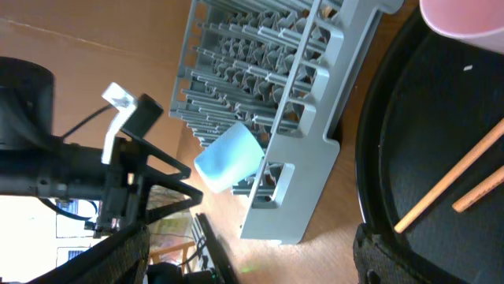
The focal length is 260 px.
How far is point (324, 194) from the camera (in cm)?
33.7
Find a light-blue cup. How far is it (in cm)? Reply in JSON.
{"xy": [228, 162], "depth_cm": 33.8}
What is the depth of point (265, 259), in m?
0.432
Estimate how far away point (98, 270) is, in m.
0.064
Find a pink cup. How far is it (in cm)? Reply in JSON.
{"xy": [465, 20], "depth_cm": 14.9}
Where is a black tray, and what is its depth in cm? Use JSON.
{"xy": [433, 110], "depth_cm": 23.3}
